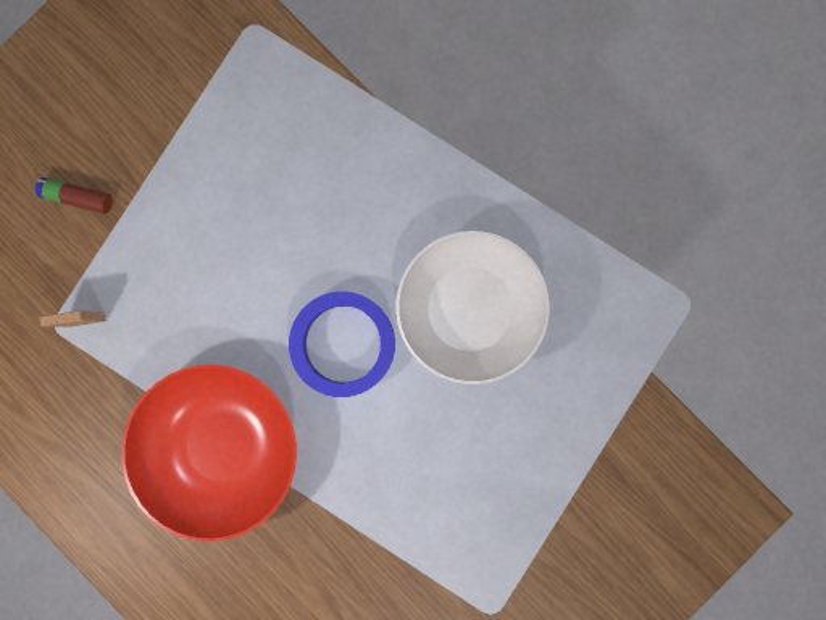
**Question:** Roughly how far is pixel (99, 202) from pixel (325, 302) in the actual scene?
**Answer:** approx. 9.7 inches

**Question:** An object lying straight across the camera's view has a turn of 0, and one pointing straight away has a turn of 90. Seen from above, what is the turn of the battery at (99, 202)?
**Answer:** approx. 14 deg

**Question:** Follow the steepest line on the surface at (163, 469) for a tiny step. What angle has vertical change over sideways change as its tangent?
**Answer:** approx. 34 deg

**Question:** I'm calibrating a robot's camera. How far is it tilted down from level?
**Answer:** approx. 88 deg

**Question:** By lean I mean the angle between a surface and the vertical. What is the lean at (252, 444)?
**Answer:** approx. 89 deg

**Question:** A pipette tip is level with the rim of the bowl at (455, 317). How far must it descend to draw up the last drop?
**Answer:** approx. 1.3 inches

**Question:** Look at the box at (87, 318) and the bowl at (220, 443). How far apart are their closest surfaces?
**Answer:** approx. 3.5 inches

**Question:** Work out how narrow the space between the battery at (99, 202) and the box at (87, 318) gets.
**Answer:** approx. 3.9 inches

